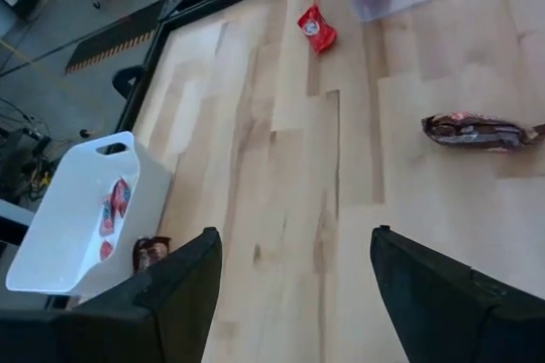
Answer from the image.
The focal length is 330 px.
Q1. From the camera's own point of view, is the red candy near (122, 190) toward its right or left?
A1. left

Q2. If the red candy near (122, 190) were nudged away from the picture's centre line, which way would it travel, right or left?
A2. left

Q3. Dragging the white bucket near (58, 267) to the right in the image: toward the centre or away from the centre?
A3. toward the centre

